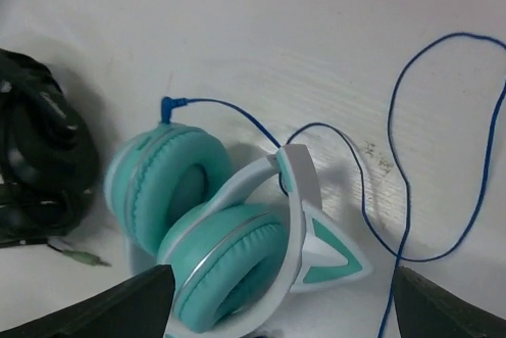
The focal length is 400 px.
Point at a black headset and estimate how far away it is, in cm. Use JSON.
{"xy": [16, 112], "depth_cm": 28.6}
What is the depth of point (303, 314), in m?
0.280
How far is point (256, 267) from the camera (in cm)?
23.9
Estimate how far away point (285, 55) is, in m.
0.278
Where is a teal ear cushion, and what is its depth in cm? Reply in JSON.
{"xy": [243, 237], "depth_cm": 22.5}
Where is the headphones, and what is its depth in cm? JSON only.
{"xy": [175, 194], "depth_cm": 24.5}
